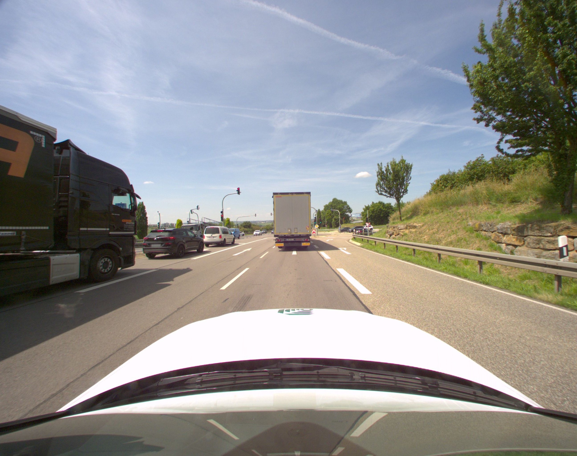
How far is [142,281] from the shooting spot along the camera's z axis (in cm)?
657

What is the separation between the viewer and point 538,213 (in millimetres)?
7600

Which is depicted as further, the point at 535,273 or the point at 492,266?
the point at 492,266

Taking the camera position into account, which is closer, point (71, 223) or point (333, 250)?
point (71, 223)

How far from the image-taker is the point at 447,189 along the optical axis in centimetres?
1822

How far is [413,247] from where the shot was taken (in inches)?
419

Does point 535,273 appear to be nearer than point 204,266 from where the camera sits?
Yes

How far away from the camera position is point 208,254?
533 inches

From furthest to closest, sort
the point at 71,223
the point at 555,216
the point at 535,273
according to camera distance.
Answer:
the point at 555,216, the point at 535,273, the point at 71,223

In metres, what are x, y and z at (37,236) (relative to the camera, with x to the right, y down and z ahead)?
(-5.68, 0.20, 4.81)

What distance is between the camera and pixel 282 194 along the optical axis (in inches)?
563

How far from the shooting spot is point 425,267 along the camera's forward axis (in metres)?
8.17

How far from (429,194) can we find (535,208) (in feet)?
35.2

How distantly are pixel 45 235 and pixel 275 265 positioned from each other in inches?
259

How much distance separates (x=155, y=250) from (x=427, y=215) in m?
18.3

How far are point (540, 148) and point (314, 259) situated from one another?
28.4 ft

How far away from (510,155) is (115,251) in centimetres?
1341

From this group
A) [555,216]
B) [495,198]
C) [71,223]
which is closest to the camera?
[71,223]

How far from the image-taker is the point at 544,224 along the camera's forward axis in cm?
676

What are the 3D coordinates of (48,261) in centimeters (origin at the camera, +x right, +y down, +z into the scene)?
(-566, 79, 501)

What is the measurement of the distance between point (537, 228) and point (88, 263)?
1365 centimetres

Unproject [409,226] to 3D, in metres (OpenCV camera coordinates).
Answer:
(8.88, 0.01, 16.44)

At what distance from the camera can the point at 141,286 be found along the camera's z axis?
19.8 ft
